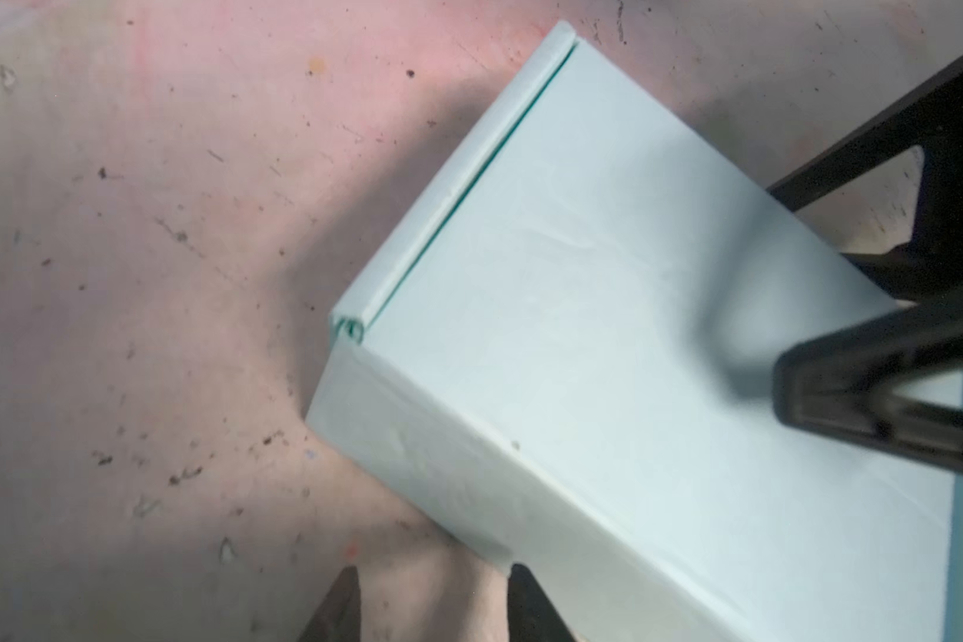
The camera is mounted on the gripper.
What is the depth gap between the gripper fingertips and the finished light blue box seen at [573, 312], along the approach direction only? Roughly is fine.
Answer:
2 cm ahead.
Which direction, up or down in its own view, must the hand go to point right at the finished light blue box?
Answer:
Up, in the image.
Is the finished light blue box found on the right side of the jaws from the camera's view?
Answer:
Yes
